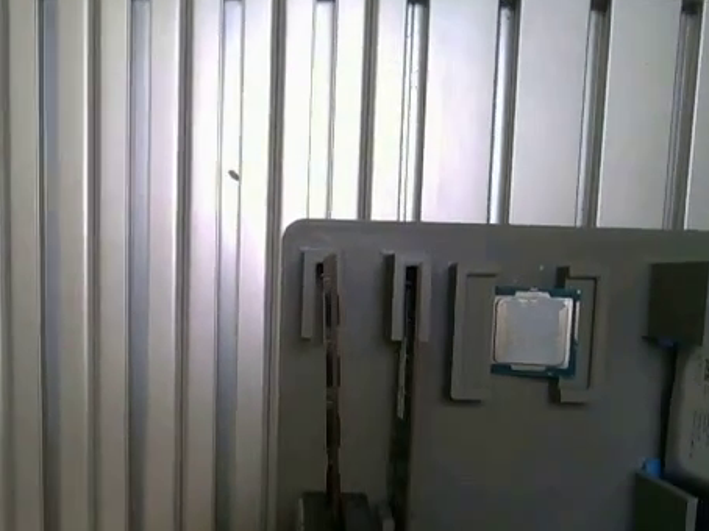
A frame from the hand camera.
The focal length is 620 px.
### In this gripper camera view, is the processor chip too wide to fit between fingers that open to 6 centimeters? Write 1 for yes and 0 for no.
0

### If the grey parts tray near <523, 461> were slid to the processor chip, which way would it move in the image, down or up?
up

